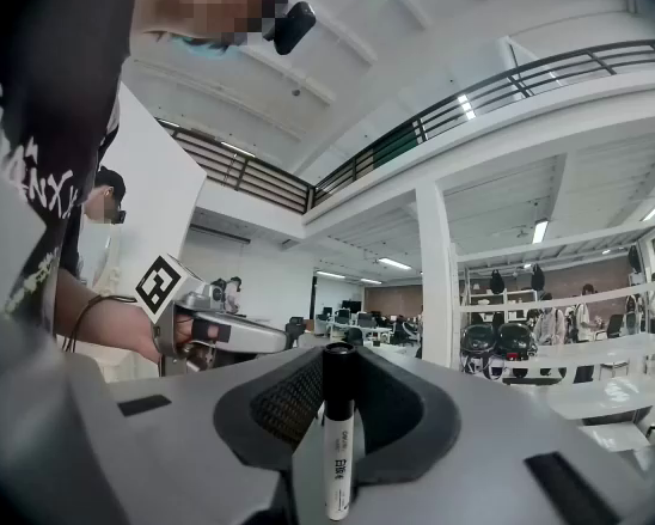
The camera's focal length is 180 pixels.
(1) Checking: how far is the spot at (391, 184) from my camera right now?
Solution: approximately 196 cm
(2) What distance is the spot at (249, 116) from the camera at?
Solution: approximately 413 cm
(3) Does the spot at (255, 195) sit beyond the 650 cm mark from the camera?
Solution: nope
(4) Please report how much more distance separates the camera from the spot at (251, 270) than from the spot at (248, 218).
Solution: approximately 104 cm
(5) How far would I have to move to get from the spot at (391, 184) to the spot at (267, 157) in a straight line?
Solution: approximately 508 cm
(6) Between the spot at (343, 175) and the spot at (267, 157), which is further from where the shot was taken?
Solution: the spot at (267, 157)
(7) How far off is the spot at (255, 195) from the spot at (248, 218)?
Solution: approximately 49 cm
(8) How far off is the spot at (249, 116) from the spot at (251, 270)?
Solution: approximately 433 cm
